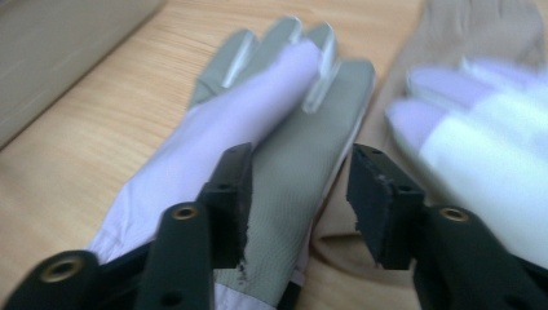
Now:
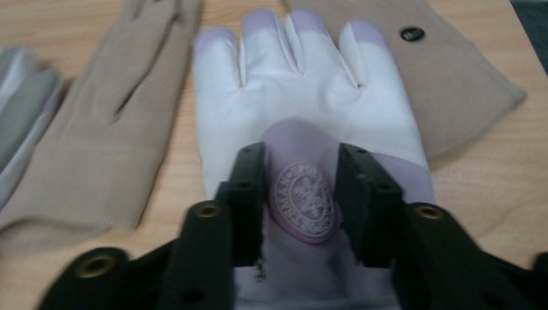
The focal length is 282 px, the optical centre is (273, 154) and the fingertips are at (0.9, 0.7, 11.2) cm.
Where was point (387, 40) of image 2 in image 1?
out of view
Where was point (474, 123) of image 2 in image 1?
out of view
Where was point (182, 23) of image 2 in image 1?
[540, 49]
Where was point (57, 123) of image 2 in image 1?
[377, 124]
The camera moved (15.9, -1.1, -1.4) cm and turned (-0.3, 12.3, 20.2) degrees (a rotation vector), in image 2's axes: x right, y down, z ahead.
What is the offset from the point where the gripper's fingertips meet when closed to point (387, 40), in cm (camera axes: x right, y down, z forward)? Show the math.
Match in image 1: out of view, so can't triangulate
Estimated depth ~ 17.3 cm
Right of the camera = (x - centre x) * depth / focal length = (387 - 273) * 17.3 / 282 = 7.0 cm
Down from the camera = (y - centre y) * depth / focal length = (40 - 154) * 17.3 / 282 = -7.0 cm
From the fingertips = (right, down, depth) - fingertips = (7.0, -7.0, 17.3) - (0.9, 0.7, 11.2) = (6.1, -7.7, 6.1) cm
Would the fingertips close on that exact spot? no
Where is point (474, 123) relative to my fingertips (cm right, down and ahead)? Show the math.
Match in image 1: out of view, so can't triangulate
Estimated depth ~ 13.7 cm
Right of the camera = (x - centre x) * depth / focal length = (474 - 273) * 13.7 / 282 = 9.8 cm
Down from the camera = (y - centre y) * depth / focal length = (123 - 154) * 13.7 / 282 = -1.5 cm
From the fingertips = (right, down, depth) - fingertips = (9.8, -1.5, 13.7) - (0.9, 0.7, 11.2) = (8.9, -2.2, 2.5) cm
Would the fingertips close on that exact spot? no
